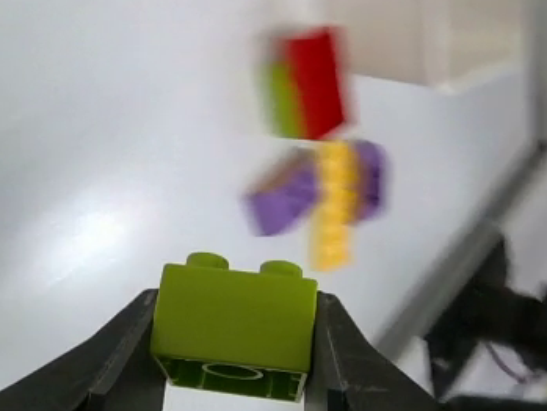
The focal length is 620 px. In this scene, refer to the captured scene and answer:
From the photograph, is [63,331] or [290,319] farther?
[63,331]

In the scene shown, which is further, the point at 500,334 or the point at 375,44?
the point at 500,334

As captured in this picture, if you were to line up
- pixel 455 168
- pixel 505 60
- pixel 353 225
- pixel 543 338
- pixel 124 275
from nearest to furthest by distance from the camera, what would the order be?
pixel 124 275 → pixel 505 60 → pixel 353 225 → pixel 543 338 → pixel 455 168

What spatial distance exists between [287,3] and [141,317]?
325mm

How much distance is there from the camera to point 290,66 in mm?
368

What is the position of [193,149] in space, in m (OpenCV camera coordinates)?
(-0.047, -0.032, 0.361)

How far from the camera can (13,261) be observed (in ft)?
0.933

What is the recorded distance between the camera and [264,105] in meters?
0.401

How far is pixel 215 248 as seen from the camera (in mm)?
385

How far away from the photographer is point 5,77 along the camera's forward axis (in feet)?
0.891

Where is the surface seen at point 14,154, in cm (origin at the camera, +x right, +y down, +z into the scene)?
(-11.9, -2.3, 27.9)

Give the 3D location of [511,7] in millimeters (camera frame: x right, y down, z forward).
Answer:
(174, -144, 463)

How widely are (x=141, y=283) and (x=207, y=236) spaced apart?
54mm

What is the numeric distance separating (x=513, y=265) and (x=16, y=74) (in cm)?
65.2

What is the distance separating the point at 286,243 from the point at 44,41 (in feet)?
0.715

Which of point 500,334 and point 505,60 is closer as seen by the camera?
point 505,60

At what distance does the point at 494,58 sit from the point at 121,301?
306 millimetres

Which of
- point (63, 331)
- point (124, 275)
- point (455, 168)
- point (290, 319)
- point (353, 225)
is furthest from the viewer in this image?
point (455, 168)

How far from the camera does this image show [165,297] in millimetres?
123

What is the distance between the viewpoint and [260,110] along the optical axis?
400mm

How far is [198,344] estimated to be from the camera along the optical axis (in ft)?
0.390

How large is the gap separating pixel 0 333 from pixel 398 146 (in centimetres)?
36.3

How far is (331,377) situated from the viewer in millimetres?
92
